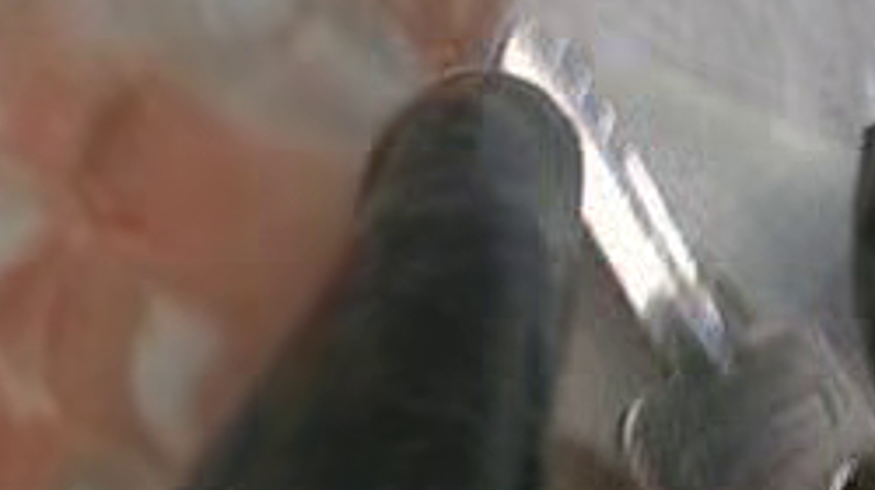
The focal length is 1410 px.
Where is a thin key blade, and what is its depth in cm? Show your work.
Location: (631, 222)
Edge pixels: (519, 22), (709, 365)
Size in the image = sqrt((709 - 519)**2 + (365 - 22)**2) = 392 px
Physical size ~ 3.3 cm
Distance from the camera = focal length * physical size / size in the image = 1410 * 3.3 / 392 = 11.9 cm
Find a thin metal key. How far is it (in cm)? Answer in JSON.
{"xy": [754, 442], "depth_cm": 11.7}
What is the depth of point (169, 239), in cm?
12.5
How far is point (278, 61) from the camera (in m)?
0.12
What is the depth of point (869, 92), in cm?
11.4
